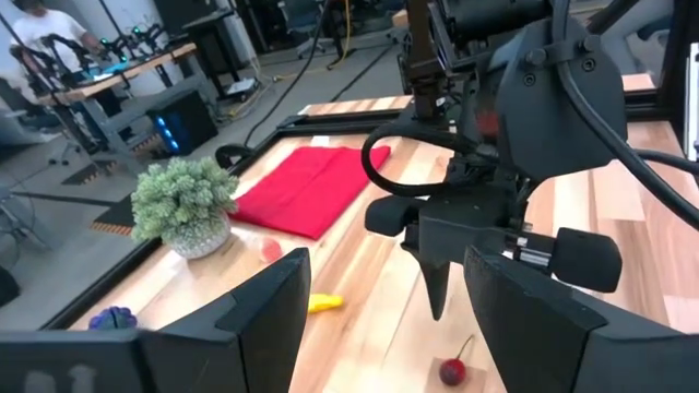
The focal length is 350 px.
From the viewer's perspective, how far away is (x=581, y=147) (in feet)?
0.564

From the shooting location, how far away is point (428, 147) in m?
0.634

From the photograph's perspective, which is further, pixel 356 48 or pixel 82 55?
pixel 356 48

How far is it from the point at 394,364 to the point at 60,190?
4.502m

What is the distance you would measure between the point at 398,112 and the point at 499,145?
1.976ft

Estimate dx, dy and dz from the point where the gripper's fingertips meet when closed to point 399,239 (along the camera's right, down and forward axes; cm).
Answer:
(5.0, 3.3, 35.1)

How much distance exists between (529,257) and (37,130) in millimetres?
5936

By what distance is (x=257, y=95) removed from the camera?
14.458ft

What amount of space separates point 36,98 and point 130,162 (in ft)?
3.234

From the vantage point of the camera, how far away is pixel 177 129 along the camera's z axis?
335.7 centimetres

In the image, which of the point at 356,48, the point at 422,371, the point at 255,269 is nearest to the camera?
the point at 422,371

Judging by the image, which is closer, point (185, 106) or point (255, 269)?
point (255, 269)

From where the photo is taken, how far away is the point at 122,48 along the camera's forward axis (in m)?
3.506

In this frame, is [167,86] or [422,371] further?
[167,86]

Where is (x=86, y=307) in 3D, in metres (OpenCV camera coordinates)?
(-0.386, 0.156, 0.507)

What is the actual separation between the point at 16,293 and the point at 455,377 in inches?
118.53

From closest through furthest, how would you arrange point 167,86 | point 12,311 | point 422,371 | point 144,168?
point 422,371
point 12,311
point 144,168
point 167,86

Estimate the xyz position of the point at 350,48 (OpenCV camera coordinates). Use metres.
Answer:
(-0.043, -2.058, 4.794)

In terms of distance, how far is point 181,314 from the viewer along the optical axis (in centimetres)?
45.1

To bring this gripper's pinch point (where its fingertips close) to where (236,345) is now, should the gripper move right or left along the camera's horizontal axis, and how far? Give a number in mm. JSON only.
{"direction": "left", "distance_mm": 29}

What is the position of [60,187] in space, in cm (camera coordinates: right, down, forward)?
(-310.3, -13.4, 370.7)

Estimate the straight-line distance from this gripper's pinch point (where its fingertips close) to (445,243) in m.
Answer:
0.136

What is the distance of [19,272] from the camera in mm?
2471

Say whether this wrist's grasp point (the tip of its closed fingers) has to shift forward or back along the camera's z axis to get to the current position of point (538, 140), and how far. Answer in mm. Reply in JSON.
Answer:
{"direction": "forward", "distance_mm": 65}

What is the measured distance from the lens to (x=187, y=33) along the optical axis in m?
3.732

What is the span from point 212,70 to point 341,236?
442.5cm

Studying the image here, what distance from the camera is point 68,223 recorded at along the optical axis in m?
2.930
